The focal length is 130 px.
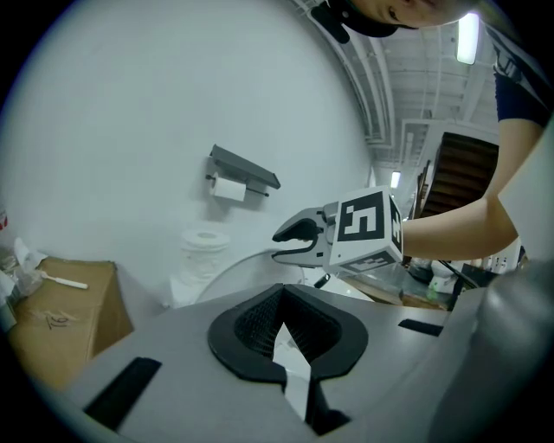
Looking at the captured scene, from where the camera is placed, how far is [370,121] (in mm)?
1434

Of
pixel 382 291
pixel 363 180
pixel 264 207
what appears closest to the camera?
pixel 264 207

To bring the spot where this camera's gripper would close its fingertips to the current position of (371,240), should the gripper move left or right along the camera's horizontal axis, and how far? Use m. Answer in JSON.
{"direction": "right", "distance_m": 0.074}

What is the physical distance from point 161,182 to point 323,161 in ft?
3.20

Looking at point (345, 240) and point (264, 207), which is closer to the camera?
point (345, 240)

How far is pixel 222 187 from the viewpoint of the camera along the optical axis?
0.39 meters

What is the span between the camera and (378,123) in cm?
142.6

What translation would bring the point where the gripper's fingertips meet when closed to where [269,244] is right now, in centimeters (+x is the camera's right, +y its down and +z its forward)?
(-6.1, 7.2, 59.0)

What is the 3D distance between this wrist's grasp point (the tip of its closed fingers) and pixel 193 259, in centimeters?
19.3

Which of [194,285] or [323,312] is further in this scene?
[194,285]

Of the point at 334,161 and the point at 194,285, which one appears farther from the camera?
the point at 334,161

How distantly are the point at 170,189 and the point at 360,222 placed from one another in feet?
1.55

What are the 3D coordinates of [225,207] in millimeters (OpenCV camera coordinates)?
(-207, -54, 480)

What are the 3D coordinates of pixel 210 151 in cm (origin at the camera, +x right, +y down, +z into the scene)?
(-23.2, -23.6, 38.4)

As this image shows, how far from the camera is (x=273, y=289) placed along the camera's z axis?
9.7cm

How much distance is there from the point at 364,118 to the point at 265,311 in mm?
2557

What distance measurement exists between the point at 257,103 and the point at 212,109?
0.21 metres

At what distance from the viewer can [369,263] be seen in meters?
0.12

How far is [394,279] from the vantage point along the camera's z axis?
5.053 ft

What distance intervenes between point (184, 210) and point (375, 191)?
0.48m

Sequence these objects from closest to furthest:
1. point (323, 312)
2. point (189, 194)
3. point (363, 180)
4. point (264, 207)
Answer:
1. point (323, 312)
2. point (189, 194)
3. point (264, 207)
4. point (363, 180)

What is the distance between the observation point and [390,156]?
2.18 meters

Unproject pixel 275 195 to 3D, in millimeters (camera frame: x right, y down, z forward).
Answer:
(-19, -128, 652)

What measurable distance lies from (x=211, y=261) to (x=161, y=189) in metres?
0.29

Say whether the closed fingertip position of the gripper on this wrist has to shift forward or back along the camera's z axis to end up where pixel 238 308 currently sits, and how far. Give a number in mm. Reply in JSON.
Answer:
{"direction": "back", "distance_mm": 47}

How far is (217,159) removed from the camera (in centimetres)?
33.3

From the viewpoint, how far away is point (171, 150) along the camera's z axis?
0.972 feet
